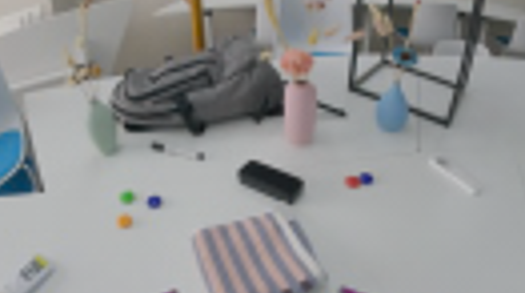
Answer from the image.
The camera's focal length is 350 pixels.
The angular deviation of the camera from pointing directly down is 55°.
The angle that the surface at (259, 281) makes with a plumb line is 86°.
